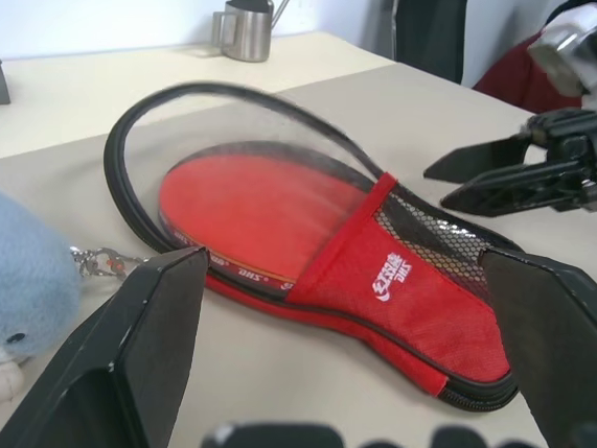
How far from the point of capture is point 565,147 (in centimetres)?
23.4

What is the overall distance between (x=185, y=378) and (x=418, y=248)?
203 mm

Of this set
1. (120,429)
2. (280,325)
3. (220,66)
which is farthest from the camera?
(220,66)

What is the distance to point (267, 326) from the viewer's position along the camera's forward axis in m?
0.224

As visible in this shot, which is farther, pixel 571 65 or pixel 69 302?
pixel 571 65

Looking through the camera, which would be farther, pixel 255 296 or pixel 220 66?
pixel 220 66

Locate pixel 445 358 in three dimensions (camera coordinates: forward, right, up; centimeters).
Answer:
(20.6, 7.5, -6.9)

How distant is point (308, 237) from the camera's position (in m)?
0.250

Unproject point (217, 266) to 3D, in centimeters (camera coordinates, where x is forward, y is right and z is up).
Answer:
(22.3, -4.4, -2.4)

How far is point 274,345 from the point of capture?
21.6 centimetres

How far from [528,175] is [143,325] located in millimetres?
229

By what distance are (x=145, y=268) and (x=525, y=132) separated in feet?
0.919

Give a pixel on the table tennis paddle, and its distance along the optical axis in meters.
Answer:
[245,208], 0.261 meters

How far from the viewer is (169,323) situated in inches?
3.00

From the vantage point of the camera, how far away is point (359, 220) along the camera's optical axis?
0.259 meters

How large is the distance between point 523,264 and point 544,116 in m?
0.224

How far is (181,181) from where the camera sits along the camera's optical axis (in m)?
0.270

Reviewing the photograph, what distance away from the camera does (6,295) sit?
0.142m
